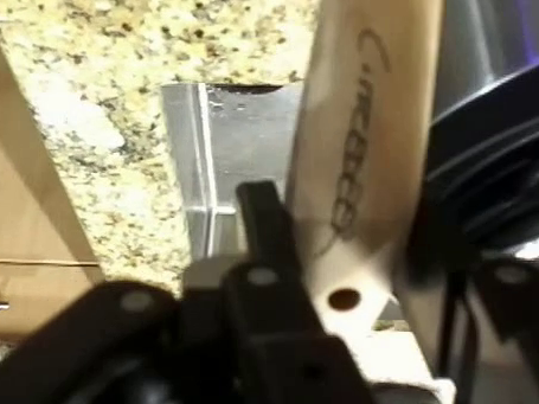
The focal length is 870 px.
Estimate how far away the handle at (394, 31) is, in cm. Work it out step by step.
Actual size ≈ 2.1 cm
Edges: (319, 21), (439, 38)
Size in pixels = √((439 - 319)² + (38 - 21)²) = 121 px
Depth = focal length · actual size / size in pixels = 870 · 2.1 / 121 = 15.1 cm
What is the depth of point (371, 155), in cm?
14.6
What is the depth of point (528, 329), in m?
0.108
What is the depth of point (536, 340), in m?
0.104
